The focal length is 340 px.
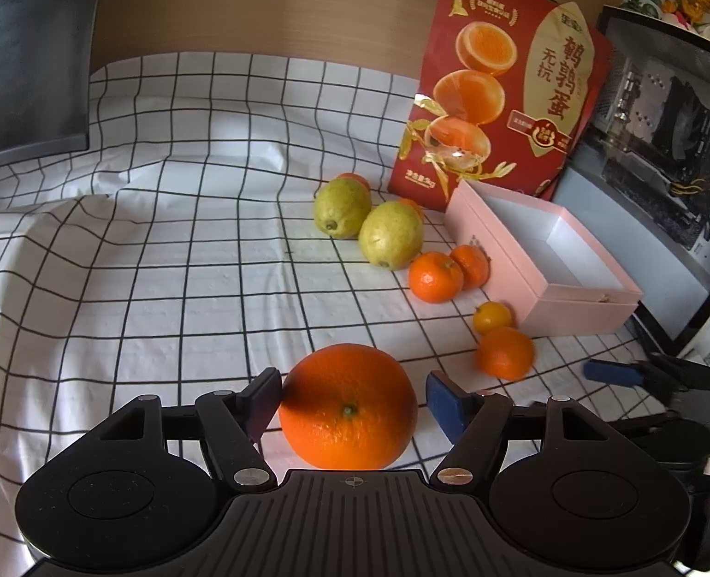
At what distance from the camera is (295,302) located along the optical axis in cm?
27.6

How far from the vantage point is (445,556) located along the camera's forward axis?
0.129 feet

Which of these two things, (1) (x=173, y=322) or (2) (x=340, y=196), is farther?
(2) (x=340, y=196)

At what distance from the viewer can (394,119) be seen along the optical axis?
45.1cm

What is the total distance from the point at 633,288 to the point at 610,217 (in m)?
0.127

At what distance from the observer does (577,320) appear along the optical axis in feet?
1.014

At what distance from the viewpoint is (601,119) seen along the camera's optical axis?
437 millimetres

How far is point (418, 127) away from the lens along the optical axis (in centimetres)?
40.8

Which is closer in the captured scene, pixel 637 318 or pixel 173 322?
pixel 173 322

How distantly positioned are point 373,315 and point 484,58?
336 millimetres

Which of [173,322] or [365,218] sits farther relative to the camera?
[365,218]

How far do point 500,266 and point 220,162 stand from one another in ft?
1.041

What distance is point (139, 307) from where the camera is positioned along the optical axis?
0.766 feet

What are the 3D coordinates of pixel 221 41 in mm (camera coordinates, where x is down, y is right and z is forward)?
(-304, -163, 321)

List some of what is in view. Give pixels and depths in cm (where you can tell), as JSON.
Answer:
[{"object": "large orange", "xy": [348, 407], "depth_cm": 11.9}, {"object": "dark monitor", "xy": [34, 72]}, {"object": "computer case", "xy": [661, 141]}, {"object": "empty pink box", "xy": [582, 307], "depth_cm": 29.7}, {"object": "red egg carton", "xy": [499, 95], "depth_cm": 35.4}]

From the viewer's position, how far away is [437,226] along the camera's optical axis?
0.434 metres

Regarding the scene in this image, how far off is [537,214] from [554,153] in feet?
0.313

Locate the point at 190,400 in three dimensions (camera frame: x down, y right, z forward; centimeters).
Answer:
(7.0, -10.3, 19.1)
